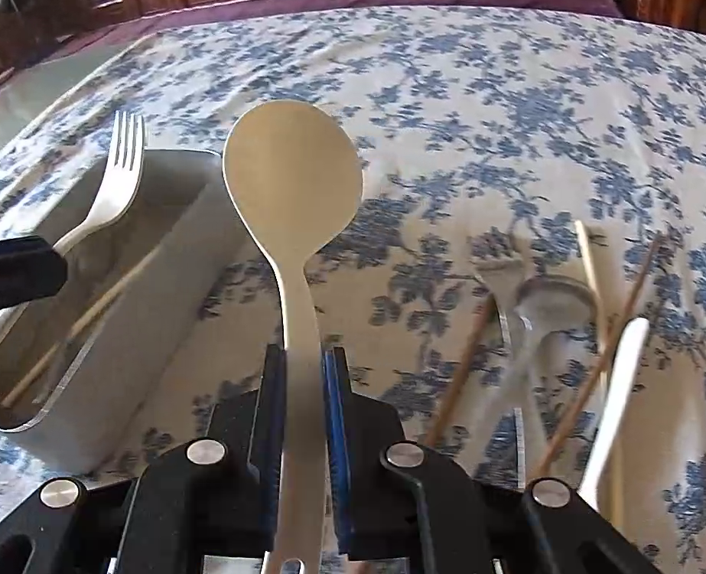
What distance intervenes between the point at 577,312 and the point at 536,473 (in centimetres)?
9.0

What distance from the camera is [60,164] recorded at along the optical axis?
43.3cm

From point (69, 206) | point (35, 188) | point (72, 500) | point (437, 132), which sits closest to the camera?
point (72, 500)

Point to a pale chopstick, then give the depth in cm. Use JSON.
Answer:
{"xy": [590, 266], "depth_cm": 24.0}

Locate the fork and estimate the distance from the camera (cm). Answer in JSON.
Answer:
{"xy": [112, 190], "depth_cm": 17.0}

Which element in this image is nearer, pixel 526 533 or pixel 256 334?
pixel 526 533

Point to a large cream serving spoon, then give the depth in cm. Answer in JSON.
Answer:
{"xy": [292, 190], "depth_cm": 16.3}

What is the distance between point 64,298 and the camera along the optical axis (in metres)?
0.287

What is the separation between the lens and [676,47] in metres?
0.418

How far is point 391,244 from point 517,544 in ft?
0.726

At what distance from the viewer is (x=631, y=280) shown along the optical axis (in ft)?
0.766

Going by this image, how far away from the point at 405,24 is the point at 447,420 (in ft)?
1.618

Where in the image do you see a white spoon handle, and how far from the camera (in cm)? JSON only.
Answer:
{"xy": [617, 389], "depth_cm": 18.7}

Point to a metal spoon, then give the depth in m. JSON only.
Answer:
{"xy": [552, 304], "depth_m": 0.233}

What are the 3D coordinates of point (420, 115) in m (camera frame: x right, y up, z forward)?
(0.058, 0.141, 0.371)

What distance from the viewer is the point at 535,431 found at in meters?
0.190

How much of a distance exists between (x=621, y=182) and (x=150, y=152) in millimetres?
332

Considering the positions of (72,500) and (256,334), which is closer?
(72,500)

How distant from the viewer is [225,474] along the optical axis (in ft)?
0.249

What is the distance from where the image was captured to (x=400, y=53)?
463 millimetres

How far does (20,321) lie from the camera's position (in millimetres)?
258

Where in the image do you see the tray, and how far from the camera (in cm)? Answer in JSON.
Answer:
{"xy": [170, 251], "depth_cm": 23.2}

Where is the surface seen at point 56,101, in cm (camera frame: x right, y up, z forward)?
(-45.0, 27.9, 57.7)
